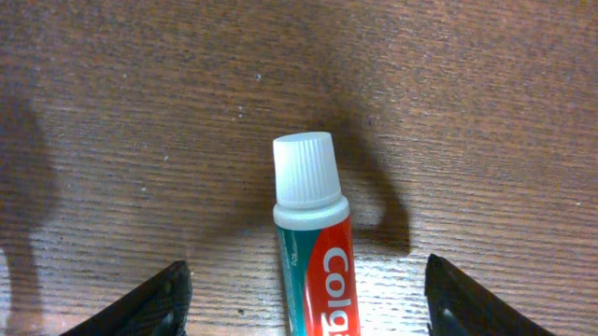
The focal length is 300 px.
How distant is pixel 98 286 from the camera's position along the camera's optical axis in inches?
3.78

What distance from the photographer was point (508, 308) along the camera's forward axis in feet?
0.211

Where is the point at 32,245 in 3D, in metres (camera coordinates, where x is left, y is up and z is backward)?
(0.081, -0.024, -0.092)

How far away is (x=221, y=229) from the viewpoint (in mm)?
98

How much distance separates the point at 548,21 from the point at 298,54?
0.275 ft

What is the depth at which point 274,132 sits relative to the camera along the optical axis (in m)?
0.094

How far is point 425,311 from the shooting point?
0.112m

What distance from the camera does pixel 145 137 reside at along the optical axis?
3.56 inches

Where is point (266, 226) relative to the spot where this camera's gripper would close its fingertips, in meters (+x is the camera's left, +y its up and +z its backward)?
(0.009, 0.015, -0.004)

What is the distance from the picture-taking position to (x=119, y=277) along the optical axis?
0.096 metres

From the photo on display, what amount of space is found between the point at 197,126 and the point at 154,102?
0.046 feet

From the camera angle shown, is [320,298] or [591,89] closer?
[320,298]

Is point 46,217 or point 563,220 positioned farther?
point 563,220

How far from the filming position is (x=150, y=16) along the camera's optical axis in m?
0.085

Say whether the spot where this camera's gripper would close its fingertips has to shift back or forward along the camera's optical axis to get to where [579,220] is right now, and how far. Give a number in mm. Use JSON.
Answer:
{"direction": "forward", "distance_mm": 18}

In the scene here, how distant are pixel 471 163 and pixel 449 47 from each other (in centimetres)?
4.0

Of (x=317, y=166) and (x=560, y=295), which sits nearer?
(x=317, y=166)

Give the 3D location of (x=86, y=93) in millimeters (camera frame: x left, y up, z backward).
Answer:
(60, 21, -87)

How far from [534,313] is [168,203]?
14.3 cm

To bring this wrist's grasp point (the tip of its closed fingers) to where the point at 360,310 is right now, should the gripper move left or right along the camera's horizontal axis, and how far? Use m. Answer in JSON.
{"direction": "right", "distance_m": 0.023}

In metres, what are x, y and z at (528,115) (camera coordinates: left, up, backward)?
(-0.080, 0.018, -0.103)

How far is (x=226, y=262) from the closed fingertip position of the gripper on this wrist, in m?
0.024

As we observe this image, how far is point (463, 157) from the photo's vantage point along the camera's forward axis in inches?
4.06

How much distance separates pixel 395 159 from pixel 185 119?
0.068m

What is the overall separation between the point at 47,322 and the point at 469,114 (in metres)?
0.153
